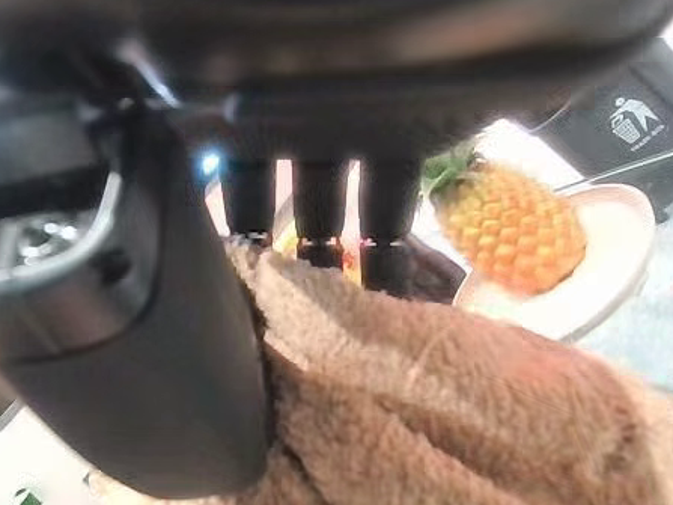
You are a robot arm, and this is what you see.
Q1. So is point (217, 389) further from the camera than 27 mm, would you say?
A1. yes

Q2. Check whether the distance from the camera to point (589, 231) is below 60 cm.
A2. yes

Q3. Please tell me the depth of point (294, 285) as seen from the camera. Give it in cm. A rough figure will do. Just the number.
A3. 9

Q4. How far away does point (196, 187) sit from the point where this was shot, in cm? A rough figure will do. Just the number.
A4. 6

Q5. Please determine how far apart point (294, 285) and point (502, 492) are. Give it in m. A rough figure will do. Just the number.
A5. 0.05

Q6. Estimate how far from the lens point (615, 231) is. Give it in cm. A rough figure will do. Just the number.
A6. 36

